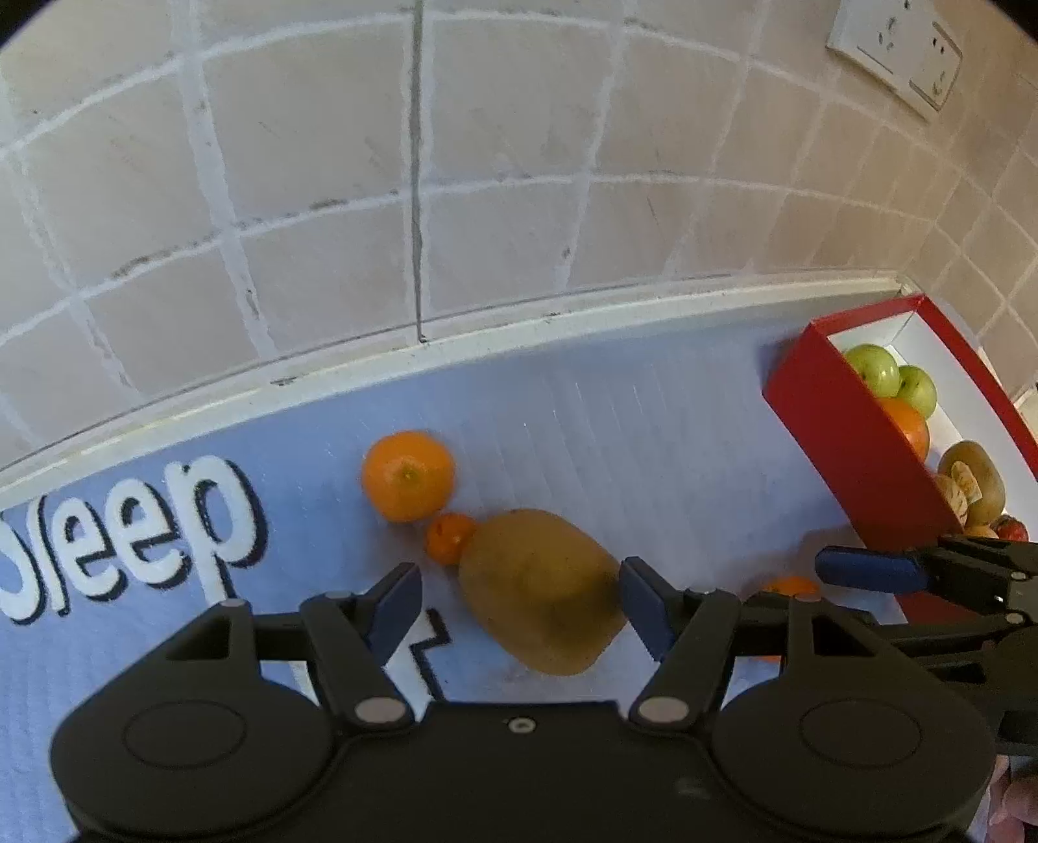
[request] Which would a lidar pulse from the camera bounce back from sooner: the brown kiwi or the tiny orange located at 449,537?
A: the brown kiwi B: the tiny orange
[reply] A
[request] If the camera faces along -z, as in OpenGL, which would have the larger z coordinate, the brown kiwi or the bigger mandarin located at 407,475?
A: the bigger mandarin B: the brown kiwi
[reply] B
